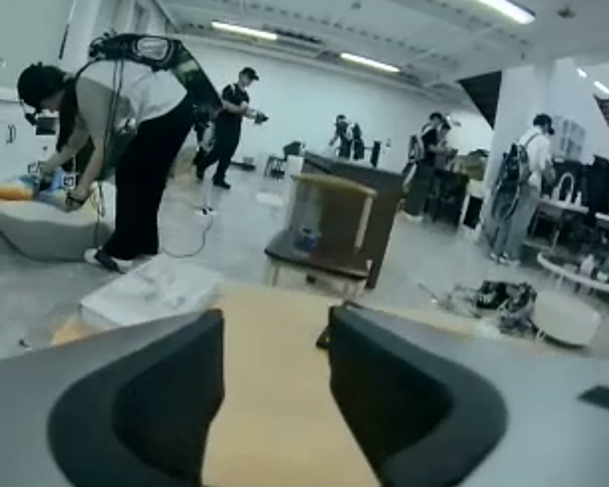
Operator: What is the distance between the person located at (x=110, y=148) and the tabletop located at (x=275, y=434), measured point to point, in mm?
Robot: 1322 mm
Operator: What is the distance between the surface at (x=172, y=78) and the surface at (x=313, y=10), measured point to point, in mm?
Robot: 3857 mm
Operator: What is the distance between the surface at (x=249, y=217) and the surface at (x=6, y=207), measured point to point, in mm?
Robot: 2067 mm
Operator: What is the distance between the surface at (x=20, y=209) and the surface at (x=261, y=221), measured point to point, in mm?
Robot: 2043 mm
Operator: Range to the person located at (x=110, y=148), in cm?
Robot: 116.1 cm
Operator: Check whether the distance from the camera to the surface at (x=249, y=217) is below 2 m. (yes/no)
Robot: no
